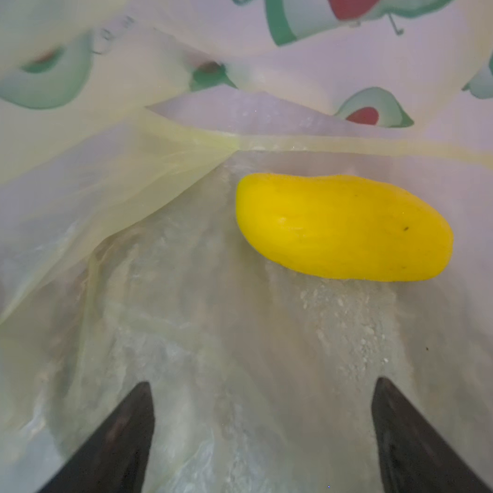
how long is the long glossy yellow toy fruit seen at column 343, row 228
Measure in inches.
Answer: 4.8 inches.
